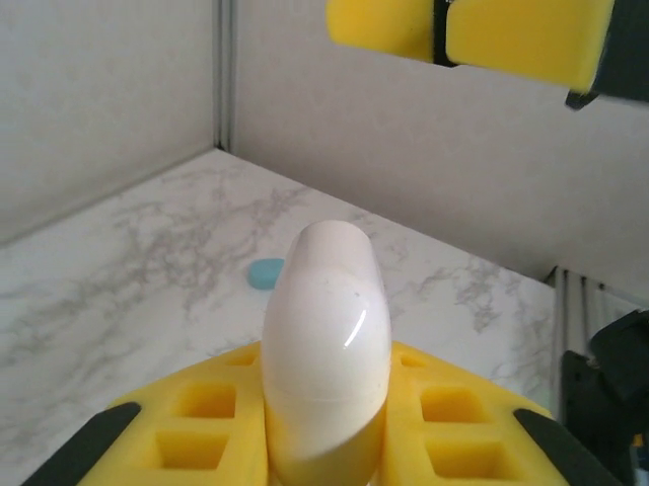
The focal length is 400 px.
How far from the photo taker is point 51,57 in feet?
1.688

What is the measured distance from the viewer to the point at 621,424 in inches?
15.79

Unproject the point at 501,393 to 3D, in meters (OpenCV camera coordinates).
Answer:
(0.029, 0.025, 0.064)

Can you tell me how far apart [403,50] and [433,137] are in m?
0.547

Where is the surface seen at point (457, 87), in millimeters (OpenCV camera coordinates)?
(220, -251, 639)

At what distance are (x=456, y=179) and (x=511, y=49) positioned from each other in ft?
2.102

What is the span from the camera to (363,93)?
0.715m

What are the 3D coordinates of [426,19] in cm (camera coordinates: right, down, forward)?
(4.7, -10.0, 17.6)

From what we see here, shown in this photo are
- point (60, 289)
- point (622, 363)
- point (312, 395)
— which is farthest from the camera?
point (60, 289)

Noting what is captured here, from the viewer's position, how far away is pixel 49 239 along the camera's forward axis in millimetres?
551

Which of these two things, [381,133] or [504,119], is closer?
[504,119]

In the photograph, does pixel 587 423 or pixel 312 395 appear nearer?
pixel 312 395

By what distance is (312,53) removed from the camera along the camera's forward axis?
28.47 inches

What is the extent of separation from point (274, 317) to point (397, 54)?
15.8cm

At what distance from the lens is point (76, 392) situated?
38.8 cm

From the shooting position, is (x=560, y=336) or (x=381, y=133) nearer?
(x=560, y=336)

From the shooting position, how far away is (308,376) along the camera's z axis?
0.056m

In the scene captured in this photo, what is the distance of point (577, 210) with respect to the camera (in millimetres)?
643

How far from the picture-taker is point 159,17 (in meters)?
0.636

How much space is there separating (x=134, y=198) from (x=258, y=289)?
0.290m

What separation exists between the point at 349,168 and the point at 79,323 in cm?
54.1

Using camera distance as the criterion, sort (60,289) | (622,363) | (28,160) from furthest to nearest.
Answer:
(28,160) → (60,289) → (622,363)

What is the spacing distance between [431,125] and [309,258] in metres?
0.678
